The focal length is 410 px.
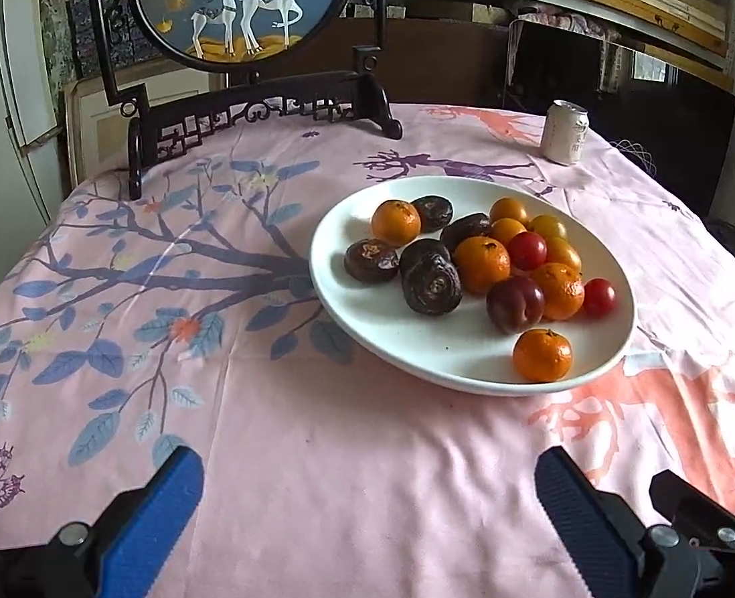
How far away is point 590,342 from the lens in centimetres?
26.5

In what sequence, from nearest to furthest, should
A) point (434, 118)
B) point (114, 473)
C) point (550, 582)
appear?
point (550, 582) → point (114, 473) → point (434, 118)

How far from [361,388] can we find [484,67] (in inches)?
46.79

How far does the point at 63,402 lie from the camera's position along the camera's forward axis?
0.23 meters

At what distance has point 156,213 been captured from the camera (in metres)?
0.42

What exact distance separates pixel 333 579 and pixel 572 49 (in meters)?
1.37

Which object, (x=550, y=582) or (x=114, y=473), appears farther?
(x=114, y=473)

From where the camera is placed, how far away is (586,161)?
21.99 inches

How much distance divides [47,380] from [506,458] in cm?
33.0

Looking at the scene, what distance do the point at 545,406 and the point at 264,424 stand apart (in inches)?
6.86

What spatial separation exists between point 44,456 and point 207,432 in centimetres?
12.3

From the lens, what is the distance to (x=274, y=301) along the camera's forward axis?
30.6 centimetres

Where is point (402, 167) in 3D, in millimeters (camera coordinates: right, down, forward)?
(42, -161, 482)

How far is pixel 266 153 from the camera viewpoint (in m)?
0.52

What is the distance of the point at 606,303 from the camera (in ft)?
0.90

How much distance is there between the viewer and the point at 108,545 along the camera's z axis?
0.194 feet

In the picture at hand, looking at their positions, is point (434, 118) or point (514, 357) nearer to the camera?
point (514, 357)

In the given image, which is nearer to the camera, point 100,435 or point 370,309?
point 100,435

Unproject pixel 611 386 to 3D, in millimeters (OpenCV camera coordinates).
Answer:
(173, 58, 249)

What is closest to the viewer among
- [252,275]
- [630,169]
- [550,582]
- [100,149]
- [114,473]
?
[550,582]

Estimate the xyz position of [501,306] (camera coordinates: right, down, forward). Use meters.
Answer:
(0.088, 0.004, 0.260)

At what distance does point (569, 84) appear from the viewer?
1.04 metres

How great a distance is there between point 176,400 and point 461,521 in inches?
7.30
